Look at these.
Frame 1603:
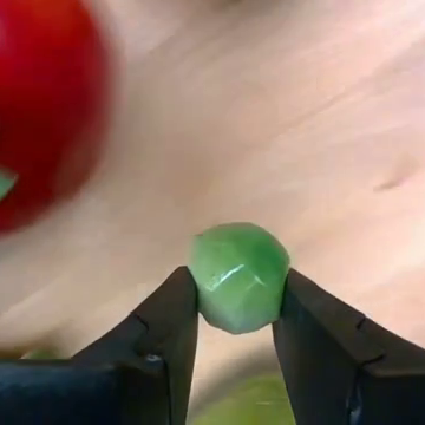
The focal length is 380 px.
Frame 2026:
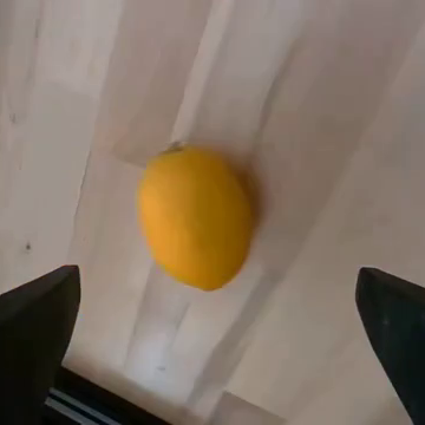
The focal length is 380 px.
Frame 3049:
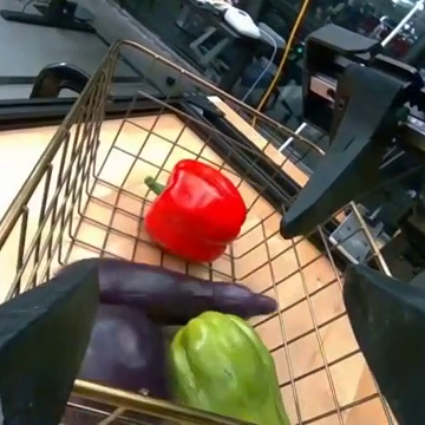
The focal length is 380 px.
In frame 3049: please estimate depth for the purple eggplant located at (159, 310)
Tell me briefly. The purple eggplant located at (159, 310) sits about 9.3 in away.
